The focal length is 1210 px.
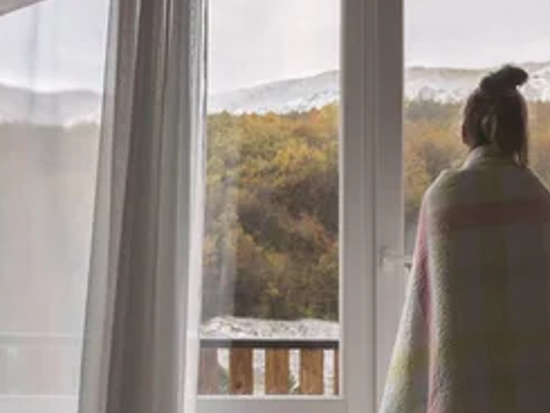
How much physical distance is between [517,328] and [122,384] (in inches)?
33.7

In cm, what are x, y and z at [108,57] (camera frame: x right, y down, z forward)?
(-35, -32, 271)

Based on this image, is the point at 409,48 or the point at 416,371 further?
the point at 409,48

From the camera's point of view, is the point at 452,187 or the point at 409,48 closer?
the point at 452,187

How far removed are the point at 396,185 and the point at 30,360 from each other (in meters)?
0.96

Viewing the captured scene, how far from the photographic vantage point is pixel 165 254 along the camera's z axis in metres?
2.67

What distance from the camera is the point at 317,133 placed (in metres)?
3.03

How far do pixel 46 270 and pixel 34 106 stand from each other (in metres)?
0.36

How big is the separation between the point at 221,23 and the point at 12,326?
90 cm

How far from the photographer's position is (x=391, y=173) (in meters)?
2.99

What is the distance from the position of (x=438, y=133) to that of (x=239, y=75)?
512 millimetres

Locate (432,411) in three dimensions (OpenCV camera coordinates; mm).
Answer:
(321, 422, 2450)

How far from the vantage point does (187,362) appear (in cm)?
270

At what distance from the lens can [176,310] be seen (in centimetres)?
266

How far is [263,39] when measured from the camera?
3.04 m

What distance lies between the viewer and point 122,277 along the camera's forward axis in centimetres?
264

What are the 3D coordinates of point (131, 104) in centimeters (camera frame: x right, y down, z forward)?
(-31, -22, 269)

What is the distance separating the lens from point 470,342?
243cm

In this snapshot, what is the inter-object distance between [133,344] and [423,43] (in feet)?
3.48

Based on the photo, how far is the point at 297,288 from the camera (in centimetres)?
297

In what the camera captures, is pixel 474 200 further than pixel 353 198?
No
